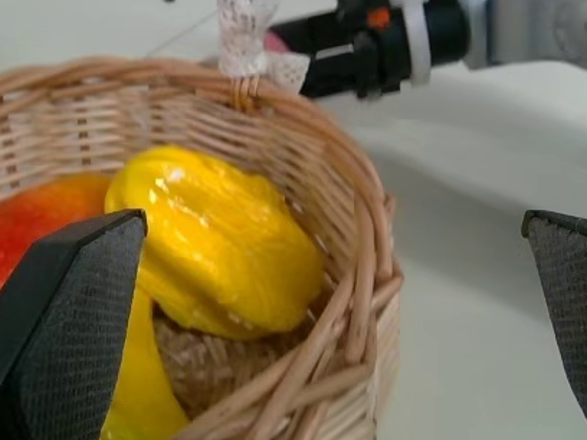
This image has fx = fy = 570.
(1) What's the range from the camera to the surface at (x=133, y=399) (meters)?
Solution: 0.187 meters
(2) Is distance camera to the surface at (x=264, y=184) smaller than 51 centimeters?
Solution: yes
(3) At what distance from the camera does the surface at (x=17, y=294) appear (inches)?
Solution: 2.7 inches
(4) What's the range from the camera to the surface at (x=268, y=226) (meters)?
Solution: 0.212 meters
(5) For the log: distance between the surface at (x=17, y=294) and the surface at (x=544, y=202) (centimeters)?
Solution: 33.4 centimeters
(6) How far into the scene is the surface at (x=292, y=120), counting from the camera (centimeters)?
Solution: 22.4 centimeters
